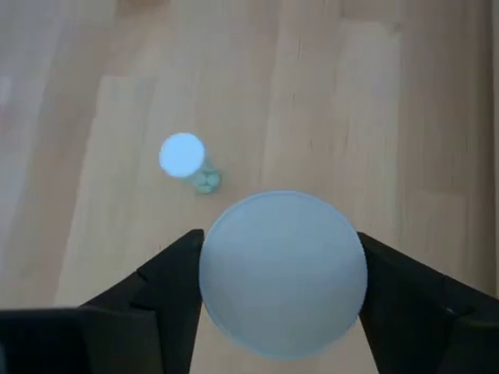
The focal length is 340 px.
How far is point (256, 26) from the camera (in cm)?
27.6
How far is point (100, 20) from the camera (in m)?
0.293
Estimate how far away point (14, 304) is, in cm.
25.3
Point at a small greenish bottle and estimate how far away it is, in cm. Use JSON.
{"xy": [187, 161], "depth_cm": 19.6}
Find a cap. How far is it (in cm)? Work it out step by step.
Position in the image: (282, 274)
Edge pixels: (283, 191), (283, 357)
Size in pixels = 357 − 191 = 166 px
Actual size ≈ 4.5 cm
Depth = focal length × actual size / size in pixels = 340 × 4.5 / 166 = 9.2 cm
